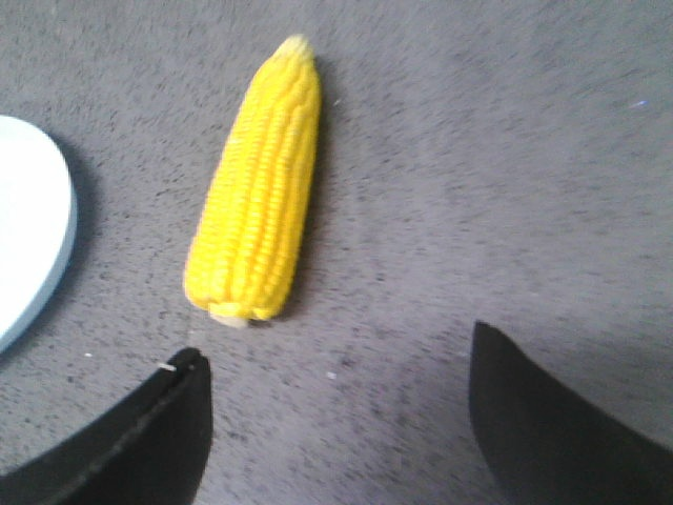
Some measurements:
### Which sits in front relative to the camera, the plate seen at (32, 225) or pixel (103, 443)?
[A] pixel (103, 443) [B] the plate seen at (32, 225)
A

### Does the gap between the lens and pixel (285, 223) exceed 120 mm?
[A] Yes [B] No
A

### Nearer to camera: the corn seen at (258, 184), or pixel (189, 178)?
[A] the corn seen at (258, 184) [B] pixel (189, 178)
A

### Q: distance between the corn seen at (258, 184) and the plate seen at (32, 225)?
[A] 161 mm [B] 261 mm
A

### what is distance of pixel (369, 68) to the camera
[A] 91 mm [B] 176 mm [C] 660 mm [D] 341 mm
D

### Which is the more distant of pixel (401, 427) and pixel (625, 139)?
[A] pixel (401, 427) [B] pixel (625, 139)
B

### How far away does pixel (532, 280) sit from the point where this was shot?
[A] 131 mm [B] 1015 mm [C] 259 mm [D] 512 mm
C

